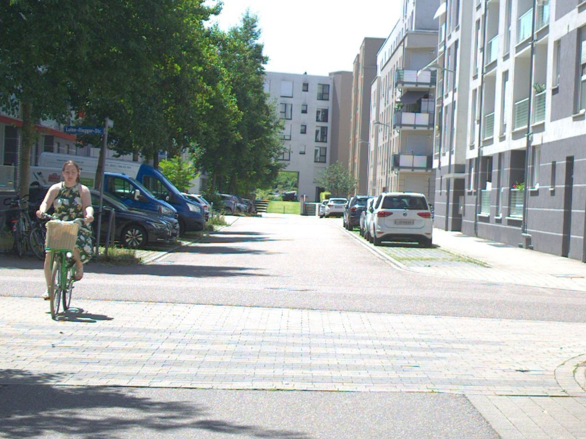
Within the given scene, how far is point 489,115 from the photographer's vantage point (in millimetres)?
65344

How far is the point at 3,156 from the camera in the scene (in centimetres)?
5756

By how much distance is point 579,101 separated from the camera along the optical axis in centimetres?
4223

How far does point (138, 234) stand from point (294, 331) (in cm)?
2428

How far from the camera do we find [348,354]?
15210 millimetres

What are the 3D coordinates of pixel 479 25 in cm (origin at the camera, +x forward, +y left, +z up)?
(7097, -833, 859)

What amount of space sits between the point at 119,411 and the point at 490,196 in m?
51.1

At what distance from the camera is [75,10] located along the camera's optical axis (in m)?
31.9

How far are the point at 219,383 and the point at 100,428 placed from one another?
246cm

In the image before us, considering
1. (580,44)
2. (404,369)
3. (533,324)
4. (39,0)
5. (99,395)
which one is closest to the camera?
(99,395)

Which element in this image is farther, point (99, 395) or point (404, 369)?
point (404, 369)

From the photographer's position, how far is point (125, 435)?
9.88 meters

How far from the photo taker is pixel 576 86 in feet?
141

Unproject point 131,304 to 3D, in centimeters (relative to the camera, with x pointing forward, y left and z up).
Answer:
(2005, 202, -105)

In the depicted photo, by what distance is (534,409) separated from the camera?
1154cm

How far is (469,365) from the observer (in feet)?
48.1

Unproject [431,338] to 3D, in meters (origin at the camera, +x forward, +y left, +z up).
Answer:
(17.13, -1.49, -1.28)

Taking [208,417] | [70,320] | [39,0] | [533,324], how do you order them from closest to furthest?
[208,417], [70,320], [533,324], [39,0]

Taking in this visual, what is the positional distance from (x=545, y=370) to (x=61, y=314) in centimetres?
653

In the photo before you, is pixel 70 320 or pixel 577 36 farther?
pixel 577 36

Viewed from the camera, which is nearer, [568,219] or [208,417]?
[208,417]

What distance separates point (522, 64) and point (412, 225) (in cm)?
977

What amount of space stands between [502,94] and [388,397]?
49.9 metres
